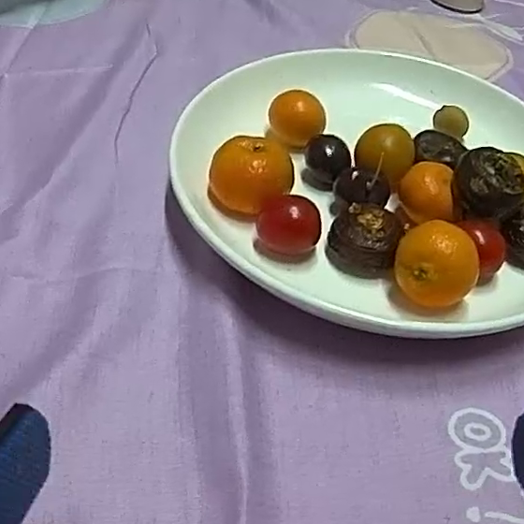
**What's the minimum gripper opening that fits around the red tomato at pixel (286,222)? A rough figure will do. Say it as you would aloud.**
three centimetres

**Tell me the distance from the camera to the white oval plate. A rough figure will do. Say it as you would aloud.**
forty-one centimetres

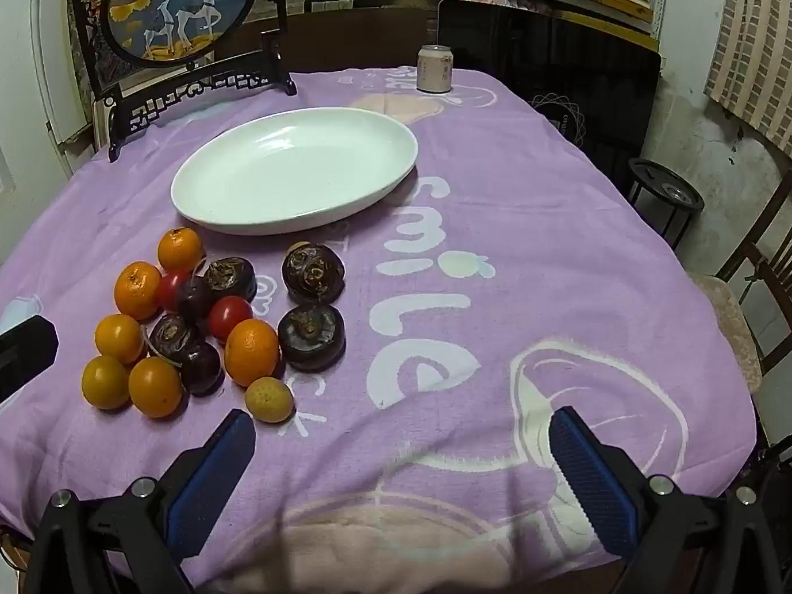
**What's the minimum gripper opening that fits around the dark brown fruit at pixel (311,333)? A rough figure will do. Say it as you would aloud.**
four centimetres

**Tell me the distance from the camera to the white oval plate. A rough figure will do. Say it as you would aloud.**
thirty-four centimetres

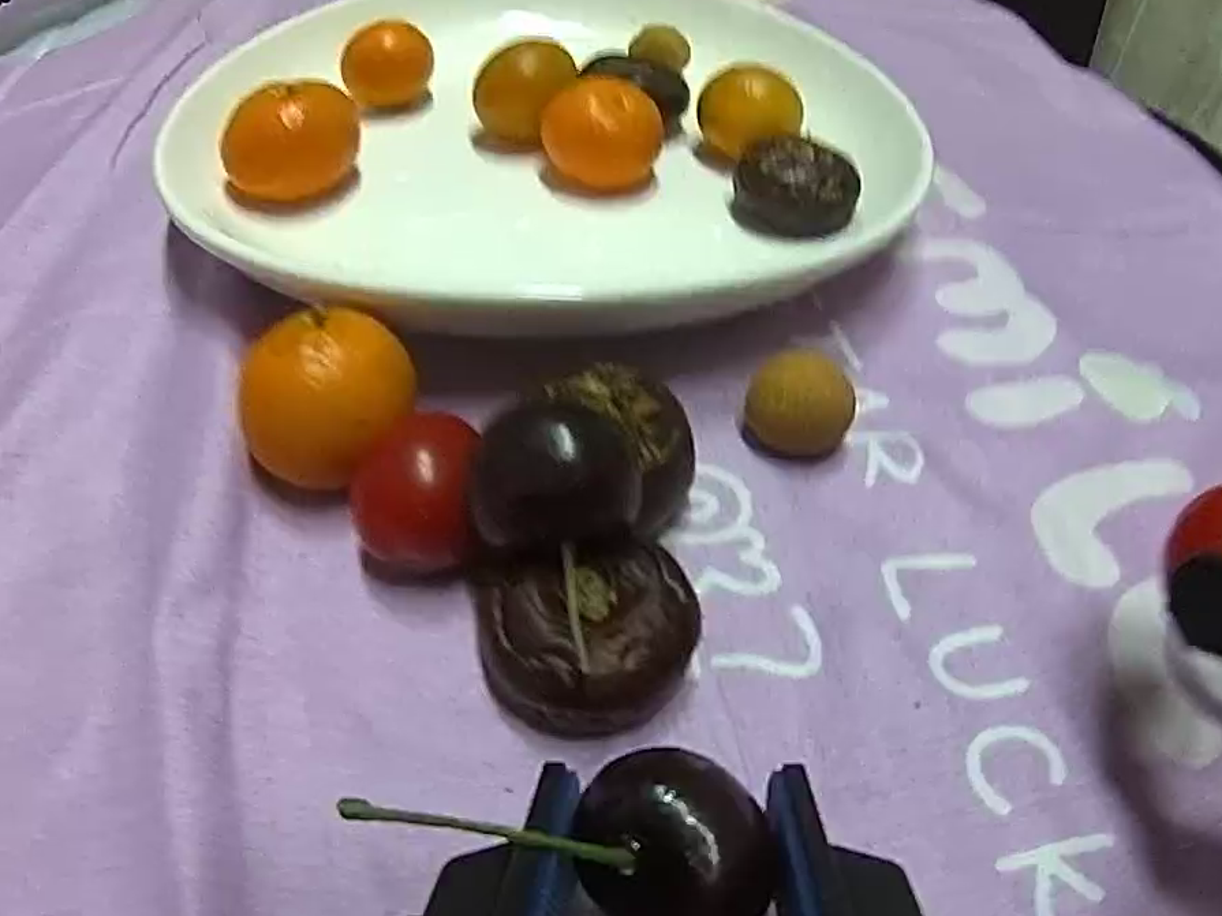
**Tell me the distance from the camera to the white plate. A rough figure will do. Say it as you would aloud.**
twenty-three centimetres

